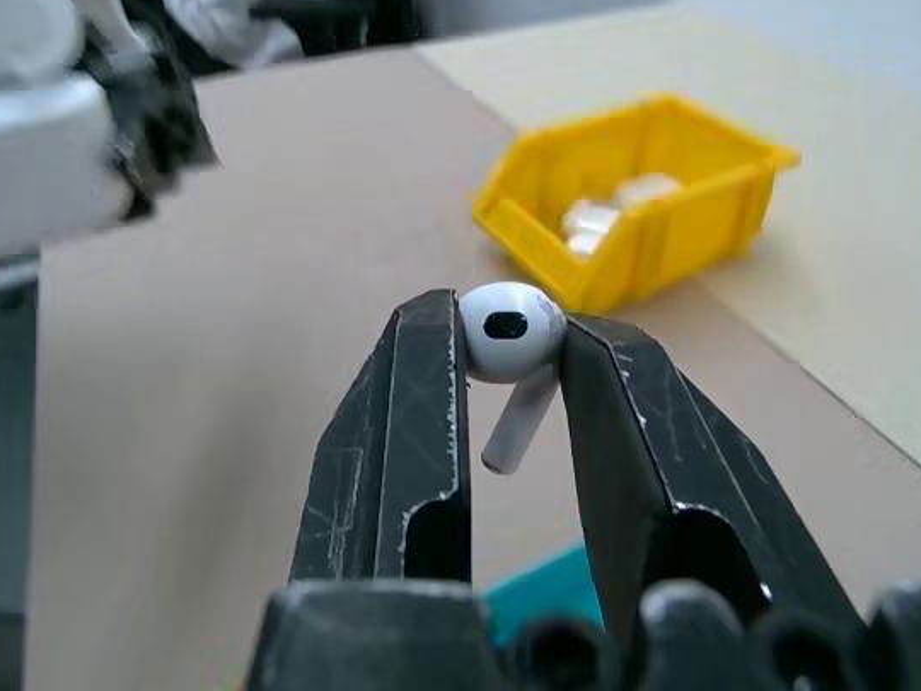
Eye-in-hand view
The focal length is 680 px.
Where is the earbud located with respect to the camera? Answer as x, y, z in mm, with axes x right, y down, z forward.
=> (8, 7, 97)
